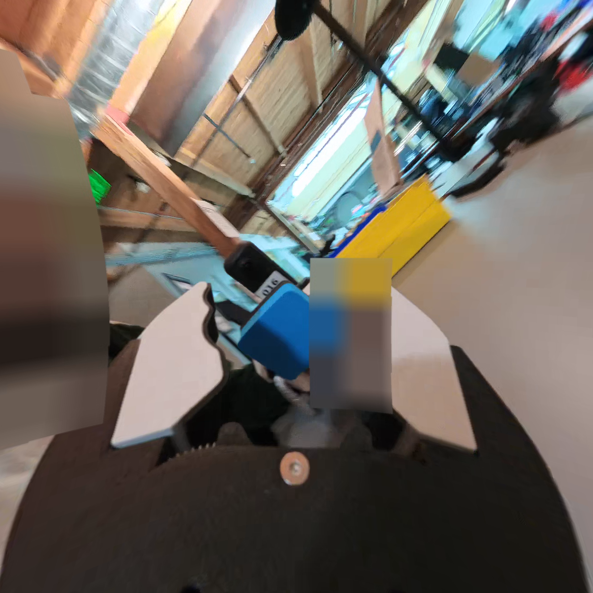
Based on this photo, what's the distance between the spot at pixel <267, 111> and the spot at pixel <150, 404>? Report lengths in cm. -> 565.0 centimeters or so.
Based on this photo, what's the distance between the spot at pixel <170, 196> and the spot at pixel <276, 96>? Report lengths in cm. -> 367.9 centimeters or so.
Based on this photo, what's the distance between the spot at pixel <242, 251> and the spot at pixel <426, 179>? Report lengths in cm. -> 41.6 centimeters or so.
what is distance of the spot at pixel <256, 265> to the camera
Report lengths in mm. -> It's about 285 millimeters away.
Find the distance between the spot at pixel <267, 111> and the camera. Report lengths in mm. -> The spot at pixel <267, 111> sits about 4548 millimeters away.
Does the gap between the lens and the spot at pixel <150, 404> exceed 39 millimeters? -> yep
